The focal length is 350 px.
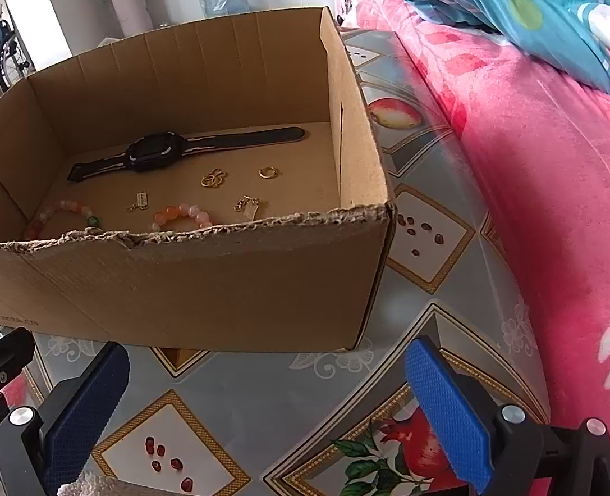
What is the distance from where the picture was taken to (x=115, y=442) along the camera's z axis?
15.2 centimetres

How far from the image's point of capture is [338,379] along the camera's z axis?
0.176m

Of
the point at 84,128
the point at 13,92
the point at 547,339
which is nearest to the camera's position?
the point at 547,339

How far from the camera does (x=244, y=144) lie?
0.963 feet

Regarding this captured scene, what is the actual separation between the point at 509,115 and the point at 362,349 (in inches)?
10.10

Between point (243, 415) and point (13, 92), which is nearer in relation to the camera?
point (243, 415)

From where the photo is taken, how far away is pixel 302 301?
0.133 m

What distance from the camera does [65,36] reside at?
1226mm

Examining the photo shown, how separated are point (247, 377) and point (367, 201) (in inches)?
4.68

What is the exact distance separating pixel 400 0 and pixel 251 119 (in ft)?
1.491

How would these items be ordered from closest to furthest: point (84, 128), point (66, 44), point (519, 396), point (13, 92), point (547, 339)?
point (519, 396) → point (547, 339) → point (13, 92) → point (84, 128) → point (66, 44)

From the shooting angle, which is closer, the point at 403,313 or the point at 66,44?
the point at 403,313

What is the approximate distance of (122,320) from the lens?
0.153 meters

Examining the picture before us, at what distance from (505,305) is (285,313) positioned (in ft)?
0.506

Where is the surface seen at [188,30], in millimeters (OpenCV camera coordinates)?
(-91, -181, 233)

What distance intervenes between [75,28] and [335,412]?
2116mm

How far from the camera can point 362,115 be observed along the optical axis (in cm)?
12.3

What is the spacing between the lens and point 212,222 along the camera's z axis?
24.5cm

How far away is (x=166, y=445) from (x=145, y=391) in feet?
0.117

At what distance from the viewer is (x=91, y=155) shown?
31.0 cm

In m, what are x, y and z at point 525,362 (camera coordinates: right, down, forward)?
(0.142, 0.071, 0.178)

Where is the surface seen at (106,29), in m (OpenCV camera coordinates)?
(-1.191, -1.386, 1.577)
